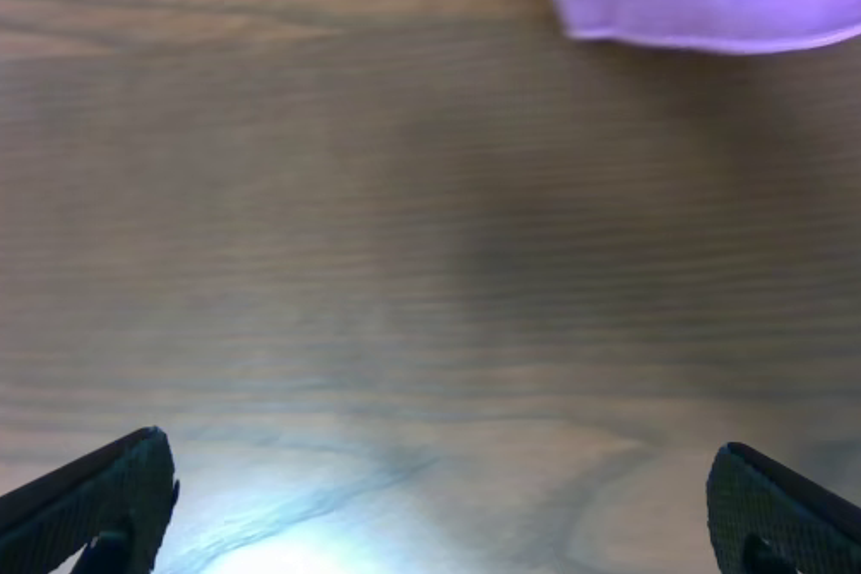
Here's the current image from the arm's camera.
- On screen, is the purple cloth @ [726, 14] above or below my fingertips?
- above
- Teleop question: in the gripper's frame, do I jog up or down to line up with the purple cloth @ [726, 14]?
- up
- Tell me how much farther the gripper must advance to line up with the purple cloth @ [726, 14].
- 17.2 centimeters
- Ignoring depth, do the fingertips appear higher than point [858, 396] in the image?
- no
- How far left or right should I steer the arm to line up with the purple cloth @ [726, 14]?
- 11.3 centimeters to the right
